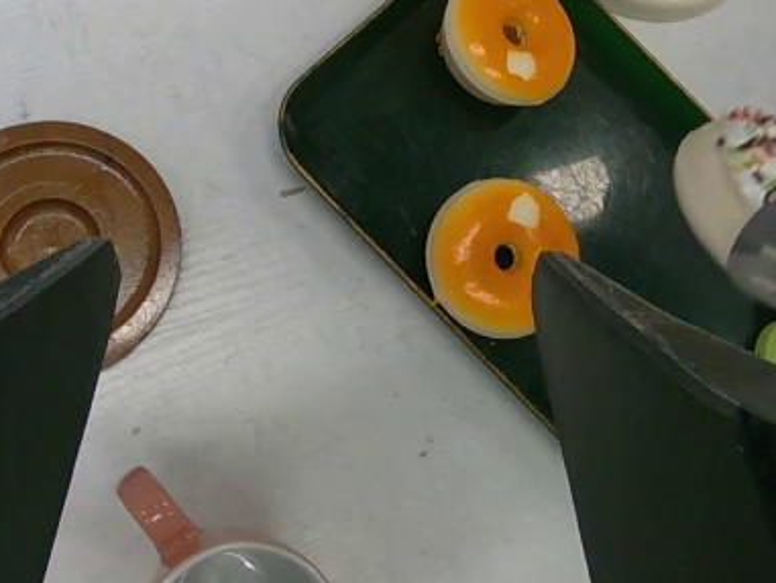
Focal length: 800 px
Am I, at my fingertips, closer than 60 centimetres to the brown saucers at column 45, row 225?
yes
